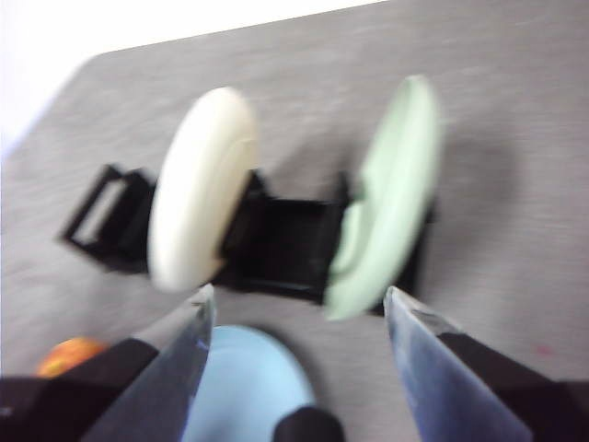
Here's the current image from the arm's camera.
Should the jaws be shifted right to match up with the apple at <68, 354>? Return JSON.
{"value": false}
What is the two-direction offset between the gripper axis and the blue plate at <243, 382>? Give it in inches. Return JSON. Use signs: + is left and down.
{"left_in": 2.1, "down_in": 8.0}
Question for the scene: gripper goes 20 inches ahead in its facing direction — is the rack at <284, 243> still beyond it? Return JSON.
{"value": false}
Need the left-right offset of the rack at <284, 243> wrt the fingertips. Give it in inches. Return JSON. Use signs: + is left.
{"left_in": 0.7}
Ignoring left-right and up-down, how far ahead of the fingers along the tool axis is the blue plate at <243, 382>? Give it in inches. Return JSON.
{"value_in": 7.3}
